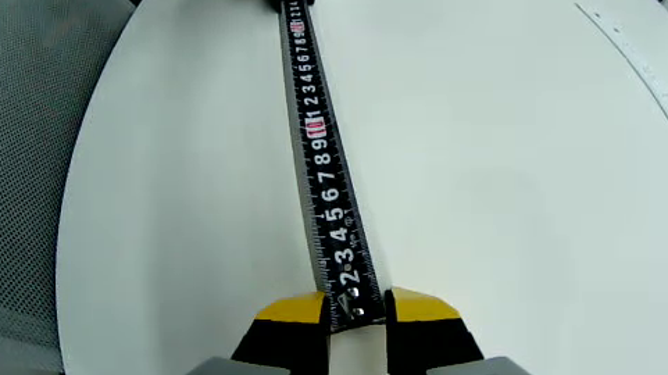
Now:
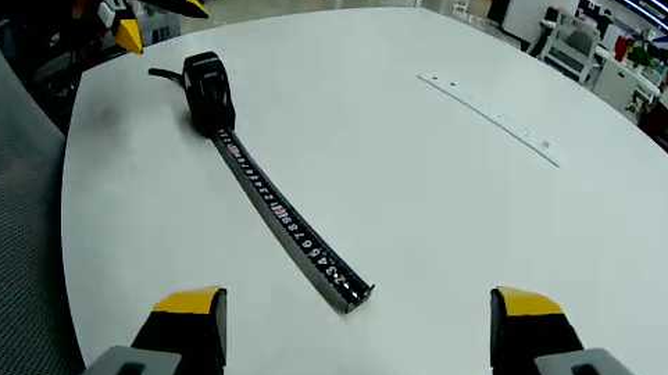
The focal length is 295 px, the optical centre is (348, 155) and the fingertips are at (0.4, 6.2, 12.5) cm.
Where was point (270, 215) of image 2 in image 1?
[296, 130]
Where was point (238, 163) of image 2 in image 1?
[292, 44]
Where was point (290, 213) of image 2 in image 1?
[330, 133]
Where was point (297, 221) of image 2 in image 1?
[334, 151]
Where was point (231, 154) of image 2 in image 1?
[289, 31]
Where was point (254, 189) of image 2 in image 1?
[295, 83]
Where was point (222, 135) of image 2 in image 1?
[293, 8]
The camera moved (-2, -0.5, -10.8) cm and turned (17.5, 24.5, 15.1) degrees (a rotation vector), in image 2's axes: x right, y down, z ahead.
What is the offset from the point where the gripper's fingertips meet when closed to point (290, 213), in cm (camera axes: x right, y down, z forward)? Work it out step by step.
In image 1: (330, 133)
Lens distortion: small
With the camera's turn undone = (330, 133) rotated by (-17.5, -24.5, -15.1) degrees = (196, 253)
Disparity in x = 196 − 290 = -94 px
Pixels from centre = 196 − 348 = -152 px
Depth = (focal length × move right − pixels from centre × move ahead) ÷ disparity = (295 × (-2) − (-152) × (-10.8)) ÷ (-94) = (-590 − 1641.6) ÷ (-94) = -2231.6 ÷ (-94) = 23.7 cm
Right of the camera ≈ -4.8 cm
Down from the camera ≈ 4.8 cm
From the fingertips = (right, down, depth) − fingertips = (-4.8, 4.8, 23.7) − (0.4, 6.2, 12.5) = (-5.2, -1.4, 11.2) cm
Would closing now pinch that exact spot? no
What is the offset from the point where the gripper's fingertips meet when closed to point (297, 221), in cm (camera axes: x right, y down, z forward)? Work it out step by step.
In image 1: (334, 151)
Lens distortion: small
With the camera's turn undone = (334, 151) rotated by (-17.5, -24.5, -15.1) degrees = (205, 273)
Disparity in x = 205 − 297 = -92 px
Pixels from centre = 205 − 348 = -143 px
Depth = (focal length × move right − pixels from centre × move ahead) ÷ disparity = (295 × (-2) − (-143) × (-10.8)) ÷ (-92) = (-590 − 1544.4) ÷ (-92) = -2134.4 ÷ (-92) = 23.2 cm
Right of the camera = (x − centre x) × depth ÷ focal length = (297 − 348) × 23.2 ÷ 295 = -4.0 cm
Down from the camera = (y − centre y) × depth ÷ focal length = (221 − 155) × 23.2 ÷ 295 = 5.2 cm
From the fingertips = (right, down, depth) − fingertips = (-4.0, 5.2, 23.2) − (0.4, 6.2, 12.5) = (-4.4, -1.0, 10.7) cm
Would closing now pinch that exact spot? no
